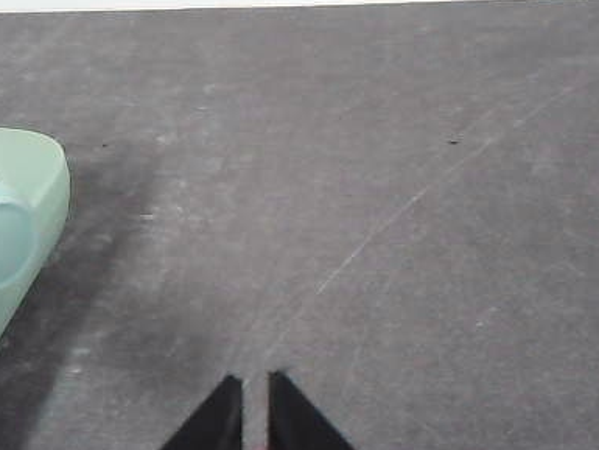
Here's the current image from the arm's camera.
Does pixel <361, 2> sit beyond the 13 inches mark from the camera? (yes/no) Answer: Yes.
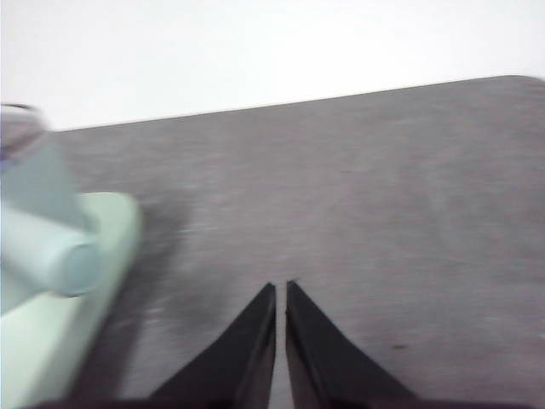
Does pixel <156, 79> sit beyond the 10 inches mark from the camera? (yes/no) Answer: Yes.
